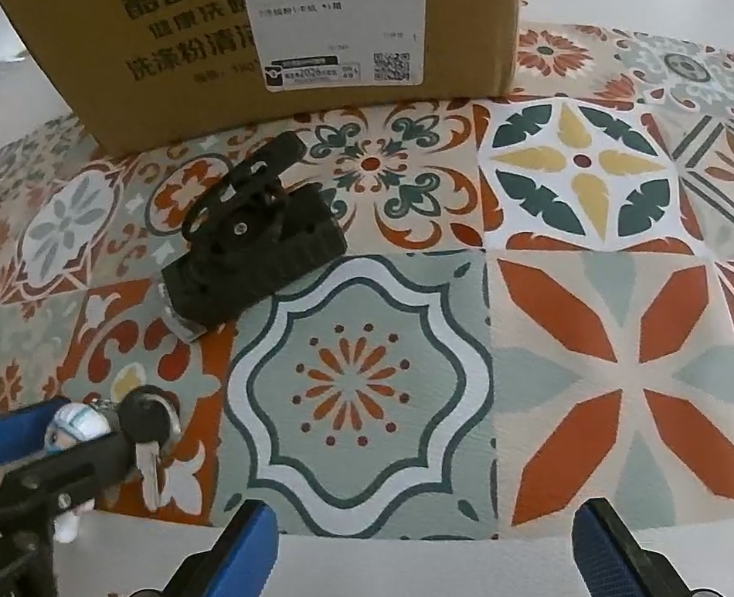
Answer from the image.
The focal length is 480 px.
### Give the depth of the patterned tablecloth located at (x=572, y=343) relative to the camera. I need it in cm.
Maybe 14.6 cm.

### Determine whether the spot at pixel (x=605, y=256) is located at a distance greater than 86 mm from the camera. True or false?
True

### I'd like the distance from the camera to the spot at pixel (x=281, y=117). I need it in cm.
The spot at pixel (x=281, y=117) sits about 23.6 cm away.

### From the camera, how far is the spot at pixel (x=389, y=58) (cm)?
Roughly 20.0 cm.

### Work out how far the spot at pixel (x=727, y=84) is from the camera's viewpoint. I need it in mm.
That's 209 mm.

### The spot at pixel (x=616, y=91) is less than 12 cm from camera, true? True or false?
False

